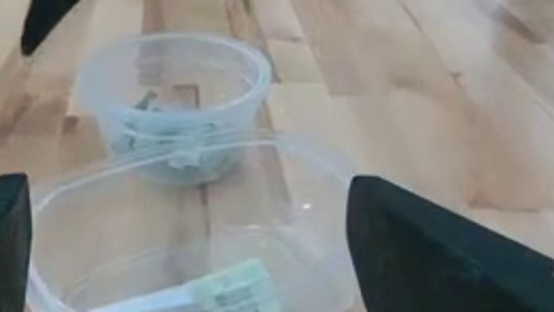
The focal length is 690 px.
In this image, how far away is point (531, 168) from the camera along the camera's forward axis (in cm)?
41.5

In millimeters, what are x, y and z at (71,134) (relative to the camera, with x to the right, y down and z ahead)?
(-125, -12, 404)

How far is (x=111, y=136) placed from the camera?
39.6 centimetres

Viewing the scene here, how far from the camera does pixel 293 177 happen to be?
0.383 meters

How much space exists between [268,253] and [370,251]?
23.0 centimetres

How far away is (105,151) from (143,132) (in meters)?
0.036

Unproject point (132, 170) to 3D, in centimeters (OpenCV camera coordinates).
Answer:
(-8.1, 0.9, 38.1)

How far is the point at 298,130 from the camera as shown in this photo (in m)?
0.433

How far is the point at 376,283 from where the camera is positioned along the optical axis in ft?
0.336

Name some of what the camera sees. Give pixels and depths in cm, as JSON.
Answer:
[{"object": "green-white packet", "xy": [240, 302], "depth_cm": 28.7}]

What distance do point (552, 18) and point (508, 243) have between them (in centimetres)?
55.8

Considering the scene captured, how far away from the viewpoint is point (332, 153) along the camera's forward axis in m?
0.405

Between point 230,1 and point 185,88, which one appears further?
point 230,1

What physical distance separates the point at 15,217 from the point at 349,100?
0.387 m

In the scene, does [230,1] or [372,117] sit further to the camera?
[230,1]

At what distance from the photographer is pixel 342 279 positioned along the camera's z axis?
12.67 inches

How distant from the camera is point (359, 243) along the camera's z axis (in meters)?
0.108

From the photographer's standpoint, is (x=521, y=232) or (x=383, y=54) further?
(x=383, y=54)
